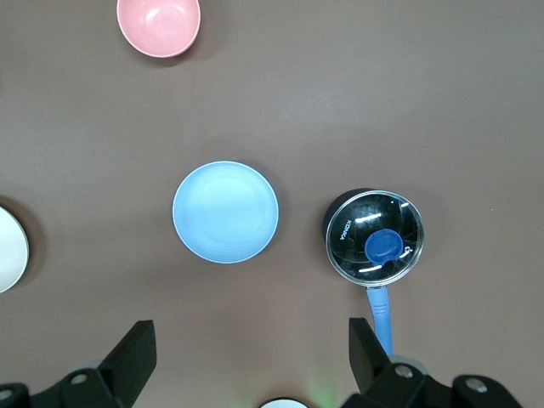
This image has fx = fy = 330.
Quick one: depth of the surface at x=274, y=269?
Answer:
Roughly 67.4 centimeters.
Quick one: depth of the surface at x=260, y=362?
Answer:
Roughly 70.5 centimeters.
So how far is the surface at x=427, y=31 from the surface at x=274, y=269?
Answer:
Roughly 53.3 centimeters.
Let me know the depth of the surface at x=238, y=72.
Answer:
Roughly 60.7 centimeters.
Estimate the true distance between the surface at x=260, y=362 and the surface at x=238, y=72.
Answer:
Roughly 59.4 centimeters.
